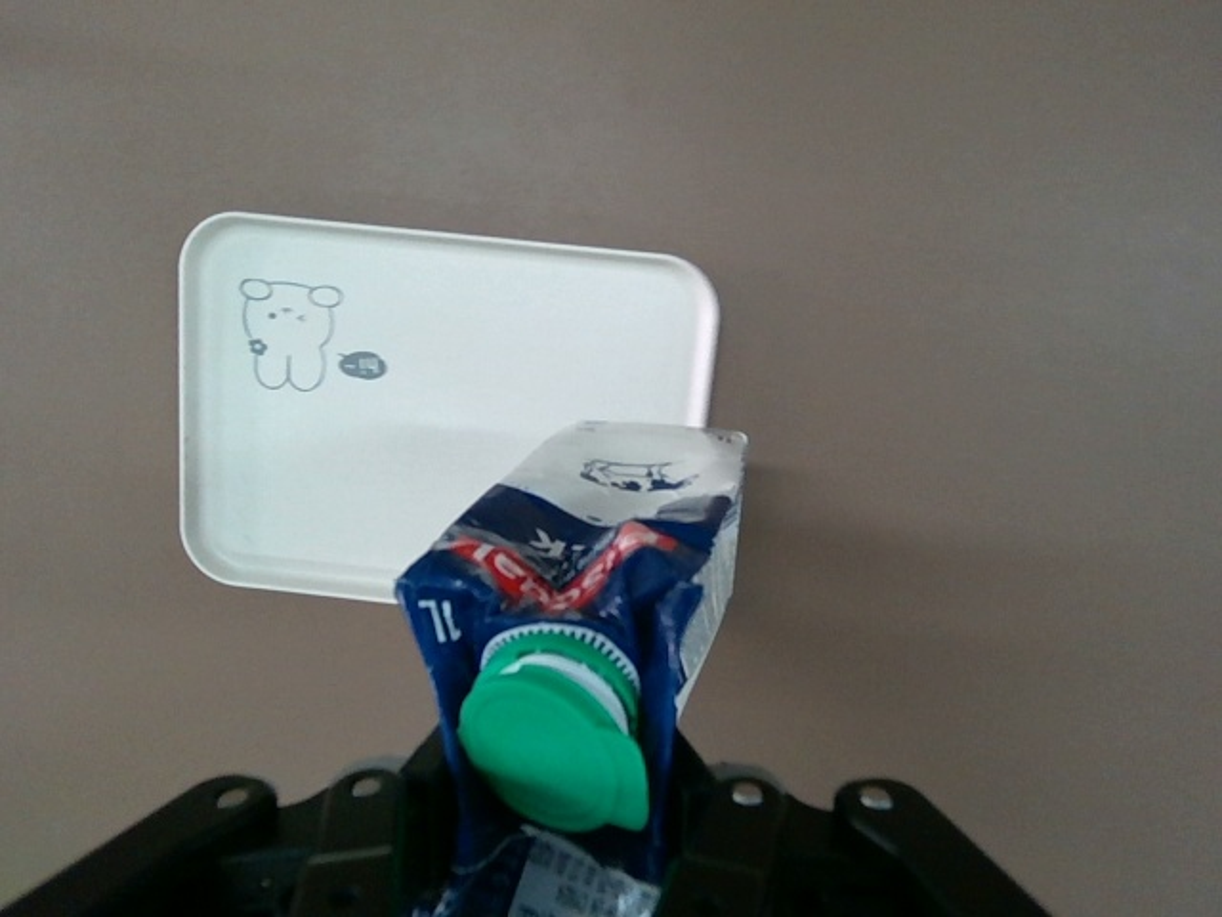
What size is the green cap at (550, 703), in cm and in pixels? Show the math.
Actual size ~ 3.3 cm
Edge pixels: (548, 623), (555, 827)
Apparent size = sqrt((555 - 548)**2 + (827 - 623)**2) = 204 px
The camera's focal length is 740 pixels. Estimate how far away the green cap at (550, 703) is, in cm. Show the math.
Distance from the camera = focal length * actual size / apparent size = 740 * 3.3 / 204 = 12.0 cm
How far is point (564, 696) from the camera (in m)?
0.11
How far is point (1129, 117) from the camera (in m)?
0.40
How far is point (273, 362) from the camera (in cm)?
44.0
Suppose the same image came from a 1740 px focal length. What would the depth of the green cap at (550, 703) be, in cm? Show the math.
Distance from the camera = focal length * actual size / apparent size = 1740 * 3.3 / 204 = 28.1 cm
